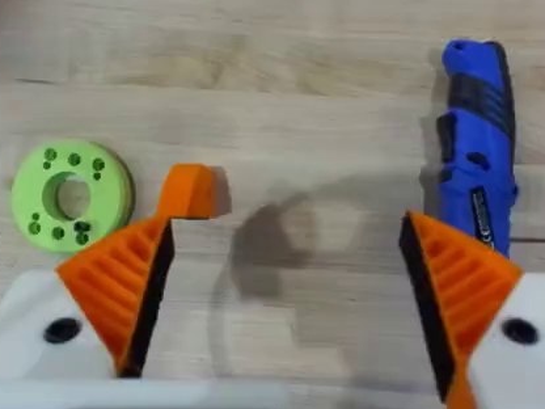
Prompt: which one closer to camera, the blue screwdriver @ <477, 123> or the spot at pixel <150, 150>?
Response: the blue screwdriver @ <477, 123>

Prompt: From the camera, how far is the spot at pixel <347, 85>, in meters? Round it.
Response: ~0.38 metres

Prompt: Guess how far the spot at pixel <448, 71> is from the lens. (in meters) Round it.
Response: ~0.35 metres

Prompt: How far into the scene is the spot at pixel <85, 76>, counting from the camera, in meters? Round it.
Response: ~0.39 metres

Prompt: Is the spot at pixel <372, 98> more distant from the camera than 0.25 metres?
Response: yes

